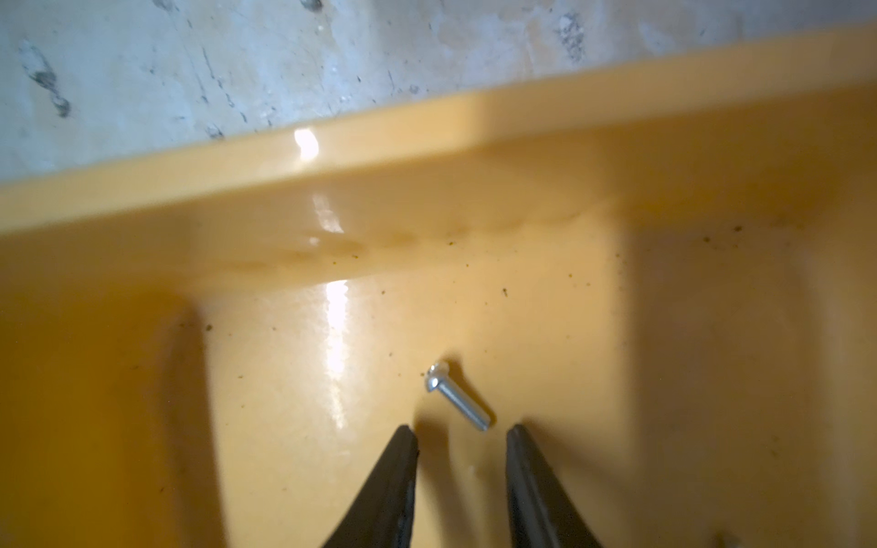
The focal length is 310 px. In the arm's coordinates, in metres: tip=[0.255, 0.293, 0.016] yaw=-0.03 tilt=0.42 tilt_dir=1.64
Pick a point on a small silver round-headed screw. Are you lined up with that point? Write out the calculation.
Small silver round-headed screw: pixel (458, 401)
Spot straight below the gripper: (445, 438)
Offset right in the image ≈ 0.005 m
Offset up in the image ≈ 0.013 m
Image right, in the arm's axes = (cos(yaw), sin(yaw)) = (cos(-0.03), sin(-0.03)) = (1.000, -0.030)
Image up, in the arm's axes = (-sin(yaw), cos(yaw)) = (0.030, 1.000)
Move = offset right · image right + offset up · image up = 0.005 · (1.000, -0.030) + 0.013 · (0.030, 1.000) = (0.005, 0.013) m
Goal = tip + move = (0.255, 0.293) + (0.005, 0.013) = (0.260, 0.306) m
Distance to move = √(0.005² + 0.013²) = 0.014 m
Lined up (within 0.02 m)? 0.014 < 0.02, so yes
